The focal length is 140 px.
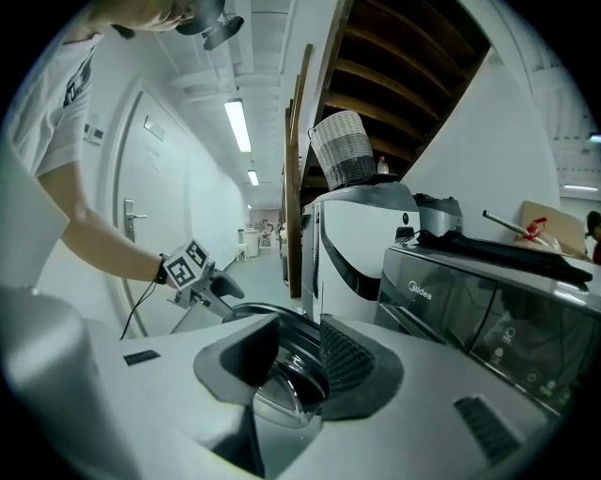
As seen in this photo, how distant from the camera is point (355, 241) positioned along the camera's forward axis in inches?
22.60

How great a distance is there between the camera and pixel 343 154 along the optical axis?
27.73 inches

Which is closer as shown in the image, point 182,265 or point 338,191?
point 182,265

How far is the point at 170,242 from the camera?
1.077 metres

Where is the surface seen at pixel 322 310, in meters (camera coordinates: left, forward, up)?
(-0.125, 0.739, -0.373)

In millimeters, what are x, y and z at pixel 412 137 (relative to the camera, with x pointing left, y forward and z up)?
(-1133, 997, 1075)

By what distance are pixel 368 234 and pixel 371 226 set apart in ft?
0.119

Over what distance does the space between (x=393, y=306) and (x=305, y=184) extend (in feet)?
4.816

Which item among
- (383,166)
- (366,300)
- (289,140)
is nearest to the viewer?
(366,300)

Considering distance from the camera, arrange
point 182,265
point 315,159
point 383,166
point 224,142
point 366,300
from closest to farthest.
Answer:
point 182,265 < point 366,300 < point 383,166 < point 315,159 < point 224,142

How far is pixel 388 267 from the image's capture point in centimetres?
25.6

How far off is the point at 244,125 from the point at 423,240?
2.198 meters

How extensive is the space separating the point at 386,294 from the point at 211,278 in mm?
401

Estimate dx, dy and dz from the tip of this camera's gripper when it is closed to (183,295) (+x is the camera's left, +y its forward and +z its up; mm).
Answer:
(252, 146, -63)

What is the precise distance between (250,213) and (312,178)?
305.7cm

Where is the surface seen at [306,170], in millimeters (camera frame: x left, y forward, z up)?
(-64, 1299, 727)

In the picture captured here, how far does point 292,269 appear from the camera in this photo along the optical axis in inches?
65.73

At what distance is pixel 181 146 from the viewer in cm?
112.1

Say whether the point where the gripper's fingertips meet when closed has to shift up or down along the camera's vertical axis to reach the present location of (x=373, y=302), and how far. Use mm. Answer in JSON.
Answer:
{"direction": "down", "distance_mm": 197}

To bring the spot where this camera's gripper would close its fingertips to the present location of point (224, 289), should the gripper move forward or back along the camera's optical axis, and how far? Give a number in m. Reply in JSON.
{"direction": "forward", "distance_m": 0.248}

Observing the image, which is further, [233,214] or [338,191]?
[233,214]

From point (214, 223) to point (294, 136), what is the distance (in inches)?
72.08

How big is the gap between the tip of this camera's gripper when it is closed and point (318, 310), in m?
0.775

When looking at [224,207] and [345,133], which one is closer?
[345,133]

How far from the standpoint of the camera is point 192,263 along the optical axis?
242 millimetres

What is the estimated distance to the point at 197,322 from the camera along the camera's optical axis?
1127 millimetres

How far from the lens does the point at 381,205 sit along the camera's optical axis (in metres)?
0.526
